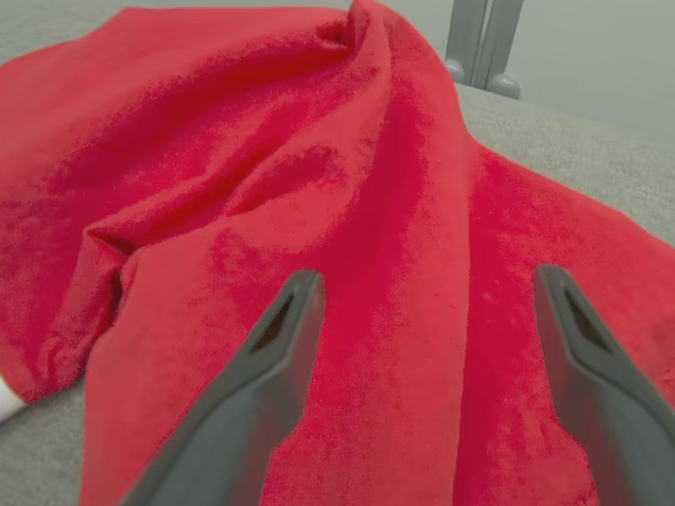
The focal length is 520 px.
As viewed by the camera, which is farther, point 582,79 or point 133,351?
point 582,79

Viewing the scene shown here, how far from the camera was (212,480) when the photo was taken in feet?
0.224

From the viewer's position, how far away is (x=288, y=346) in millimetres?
88

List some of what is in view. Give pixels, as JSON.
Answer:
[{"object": "red cloth", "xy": [366, 212]}]

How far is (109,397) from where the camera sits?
0.498 feet

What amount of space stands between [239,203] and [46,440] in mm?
89

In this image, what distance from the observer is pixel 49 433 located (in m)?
0.164

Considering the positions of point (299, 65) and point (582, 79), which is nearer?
point (299, 65)

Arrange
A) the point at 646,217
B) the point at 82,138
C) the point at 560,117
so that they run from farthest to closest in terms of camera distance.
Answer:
1. the point at 560,117
2. the point at 646,217
3. the point at 82,138

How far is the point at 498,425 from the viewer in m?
0.152

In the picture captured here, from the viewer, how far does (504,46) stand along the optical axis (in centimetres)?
57.5

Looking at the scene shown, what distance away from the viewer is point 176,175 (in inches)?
7.12

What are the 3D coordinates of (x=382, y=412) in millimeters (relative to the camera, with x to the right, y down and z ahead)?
(12, 43, 141)

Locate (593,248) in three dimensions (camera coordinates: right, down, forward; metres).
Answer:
(0.092, -0.001, 0.179)

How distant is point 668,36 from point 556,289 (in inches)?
21.50

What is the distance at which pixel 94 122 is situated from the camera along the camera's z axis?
176 millimetres

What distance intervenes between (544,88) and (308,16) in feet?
1.583

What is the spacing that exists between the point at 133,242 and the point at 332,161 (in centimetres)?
6.7
